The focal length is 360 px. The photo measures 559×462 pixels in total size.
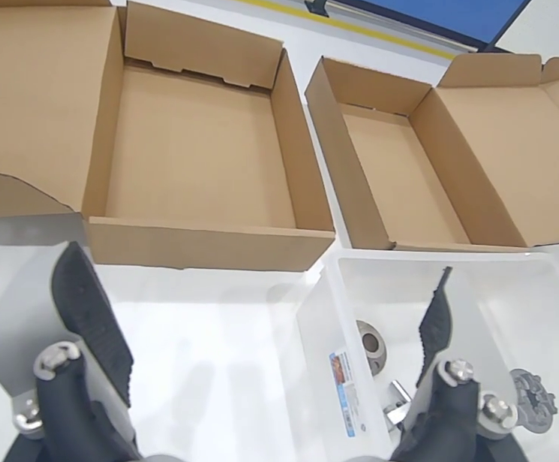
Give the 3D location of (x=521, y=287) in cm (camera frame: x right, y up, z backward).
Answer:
(28.6, -6.7, -43.4)

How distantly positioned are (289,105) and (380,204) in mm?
177

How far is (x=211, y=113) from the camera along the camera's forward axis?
0.471 m

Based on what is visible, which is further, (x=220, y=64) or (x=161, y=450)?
(x=220, y=64)

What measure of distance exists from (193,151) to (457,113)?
1.331 feet

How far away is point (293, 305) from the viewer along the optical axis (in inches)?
14.07

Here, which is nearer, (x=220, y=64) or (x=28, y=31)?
(x=28, y=31)

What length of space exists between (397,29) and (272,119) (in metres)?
2.249

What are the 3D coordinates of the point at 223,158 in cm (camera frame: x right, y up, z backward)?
(-6.8, 8.8, -43.6)

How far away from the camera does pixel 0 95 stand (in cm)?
31.1

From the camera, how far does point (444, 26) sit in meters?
2.414

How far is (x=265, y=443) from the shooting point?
27.9cm

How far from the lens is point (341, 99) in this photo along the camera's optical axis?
58.6 cm

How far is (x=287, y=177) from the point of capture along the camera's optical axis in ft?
1.469

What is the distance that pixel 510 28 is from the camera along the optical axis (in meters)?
2.509

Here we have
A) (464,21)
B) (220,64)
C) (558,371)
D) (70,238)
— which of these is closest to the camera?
(70,238)

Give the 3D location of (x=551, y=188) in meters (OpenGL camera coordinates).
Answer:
(0.369, 0.057, -0.505)

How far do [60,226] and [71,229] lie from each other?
0.034 feet

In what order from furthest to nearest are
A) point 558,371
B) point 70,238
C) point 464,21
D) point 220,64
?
point 464,21 → point 220,64 → point 558,371 → point 70,238

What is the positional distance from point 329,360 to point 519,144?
468 millimetres

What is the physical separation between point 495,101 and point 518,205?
217 millimetres

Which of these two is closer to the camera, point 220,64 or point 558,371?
point 558,371

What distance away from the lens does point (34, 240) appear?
30.0cm
